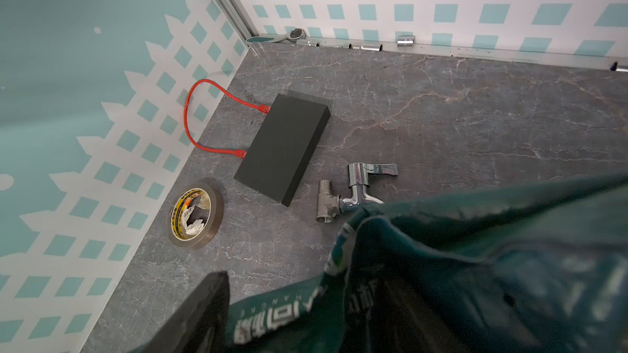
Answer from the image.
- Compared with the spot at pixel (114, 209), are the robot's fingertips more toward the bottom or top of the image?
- bottom
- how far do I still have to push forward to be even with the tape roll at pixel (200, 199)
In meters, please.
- about 0.289 meters
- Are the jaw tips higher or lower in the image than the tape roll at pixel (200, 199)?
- lower
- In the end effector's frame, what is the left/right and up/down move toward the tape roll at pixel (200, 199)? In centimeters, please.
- 17.8 centimeters left, then 18.1 centimeters down
